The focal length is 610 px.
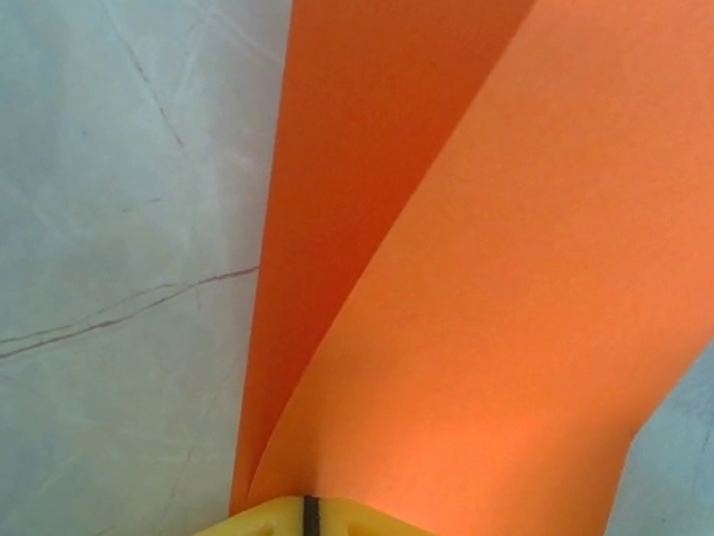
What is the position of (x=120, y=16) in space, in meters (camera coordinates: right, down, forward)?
(-0.024, -0.025, 0.061)

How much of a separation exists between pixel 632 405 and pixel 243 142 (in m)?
0.110

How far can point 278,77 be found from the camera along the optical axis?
0.239 feet

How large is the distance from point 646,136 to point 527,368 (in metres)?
0.046

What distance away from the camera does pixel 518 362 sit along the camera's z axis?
0.361ft

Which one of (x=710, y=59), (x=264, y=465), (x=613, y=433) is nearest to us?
(x=264, y=465)

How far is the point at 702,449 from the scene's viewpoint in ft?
0.565

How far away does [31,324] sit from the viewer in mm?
62

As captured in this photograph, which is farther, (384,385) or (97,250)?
(384,385)

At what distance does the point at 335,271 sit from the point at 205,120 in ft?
0.086

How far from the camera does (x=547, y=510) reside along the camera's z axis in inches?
5.14

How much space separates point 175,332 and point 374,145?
35 millimetres

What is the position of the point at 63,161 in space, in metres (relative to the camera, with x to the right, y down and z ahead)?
(-0.030, -0.011, 0.061)

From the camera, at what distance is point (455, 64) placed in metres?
0.085

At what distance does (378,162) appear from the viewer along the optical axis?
8.2 cm

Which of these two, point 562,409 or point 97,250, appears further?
point 562,409

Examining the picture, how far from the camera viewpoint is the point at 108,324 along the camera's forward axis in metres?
0.067

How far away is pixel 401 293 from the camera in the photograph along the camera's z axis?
9.0 centimetres

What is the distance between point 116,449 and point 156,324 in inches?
0.64

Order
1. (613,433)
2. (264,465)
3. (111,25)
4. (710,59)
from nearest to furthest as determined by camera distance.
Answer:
(111,25)
(264,465)
(710,59)
(613,433)

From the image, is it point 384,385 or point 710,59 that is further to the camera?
point 710,59

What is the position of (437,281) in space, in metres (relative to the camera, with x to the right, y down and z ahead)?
(0.012, 0.002, 0.093)

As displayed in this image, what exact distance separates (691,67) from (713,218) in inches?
1.42
